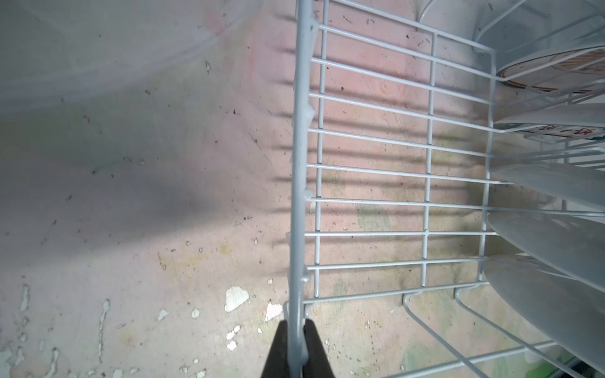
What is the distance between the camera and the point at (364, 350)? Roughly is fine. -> 22cm
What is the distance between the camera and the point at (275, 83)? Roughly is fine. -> 18cm
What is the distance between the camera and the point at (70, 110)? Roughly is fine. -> 14cm
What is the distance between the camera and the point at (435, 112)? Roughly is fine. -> 23cm
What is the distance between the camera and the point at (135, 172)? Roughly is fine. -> 15cm
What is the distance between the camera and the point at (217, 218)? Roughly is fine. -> 17cm
